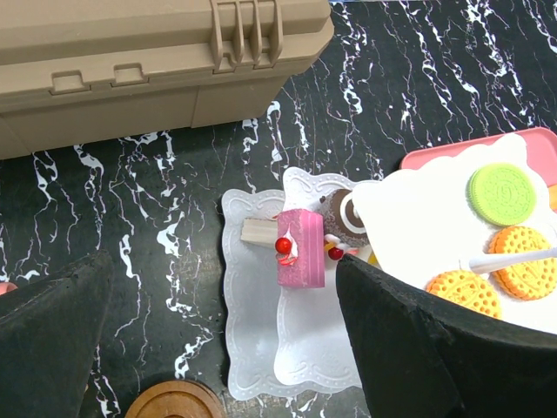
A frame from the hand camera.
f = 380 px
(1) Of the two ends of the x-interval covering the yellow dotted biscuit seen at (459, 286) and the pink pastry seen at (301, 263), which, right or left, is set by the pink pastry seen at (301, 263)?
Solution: Left
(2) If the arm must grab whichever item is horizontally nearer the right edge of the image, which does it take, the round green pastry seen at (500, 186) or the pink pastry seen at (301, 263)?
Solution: The round green pastry
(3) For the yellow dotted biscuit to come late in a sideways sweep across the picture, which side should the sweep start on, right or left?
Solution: Left
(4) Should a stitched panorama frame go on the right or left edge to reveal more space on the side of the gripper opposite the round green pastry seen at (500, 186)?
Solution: Left
